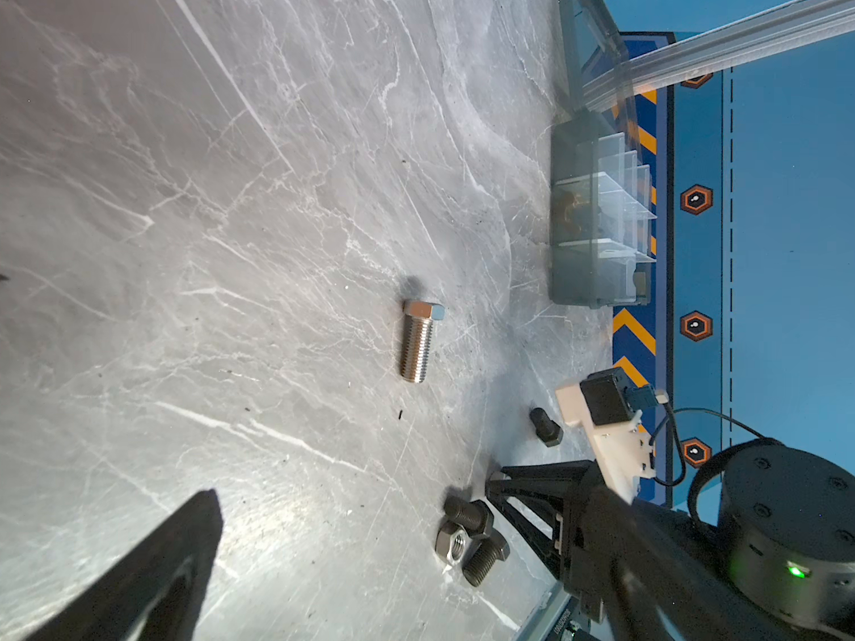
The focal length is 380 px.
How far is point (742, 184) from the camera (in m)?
0.599
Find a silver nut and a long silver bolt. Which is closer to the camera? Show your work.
Silver nut: pixel (450, 543), depth ~ 28.2 cm
Long silver bolt: pixel (424, 313), depth ~ 24.1 cm
Depths: 24.1 < 28.2
Closer to the camera: long silver bolt
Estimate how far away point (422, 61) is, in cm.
26.8
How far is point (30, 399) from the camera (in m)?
0.124
